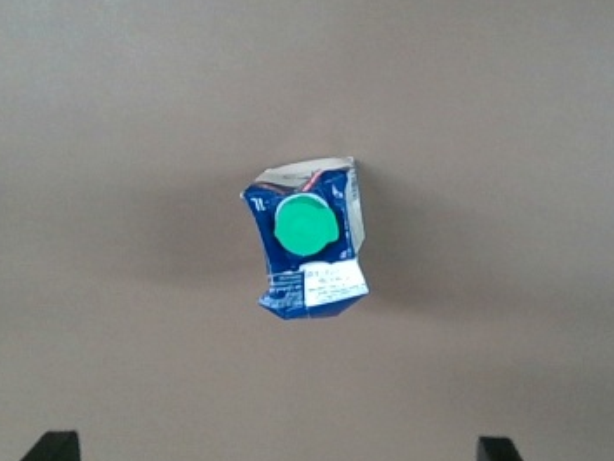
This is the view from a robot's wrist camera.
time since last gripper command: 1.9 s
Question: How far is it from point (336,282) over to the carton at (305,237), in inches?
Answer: Point (336,282) and the carton at (305,237) are 1.3 in apart.

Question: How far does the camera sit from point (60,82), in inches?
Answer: Looking through the camera, point (60,82) is about 22.2 in away.

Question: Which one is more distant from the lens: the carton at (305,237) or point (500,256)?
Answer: In terms of distance to the camera, between the carton at (305,237) and point (500,256) the larger belongs to point (500,256).

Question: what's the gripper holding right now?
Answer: it isn't holding or touching anything.

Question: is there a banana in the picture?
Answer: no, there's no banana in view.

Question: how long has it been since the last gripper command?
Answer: 1.9 seconds

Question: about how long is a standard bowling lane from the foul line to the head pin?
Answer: it's about 60 feet, or roughly 18.3 metres.

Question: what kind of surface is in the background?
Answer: a plain greyish-brown surface

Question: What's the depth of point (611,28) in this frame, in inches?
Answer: From the lens, point (611,28) is about 20.6 in away.

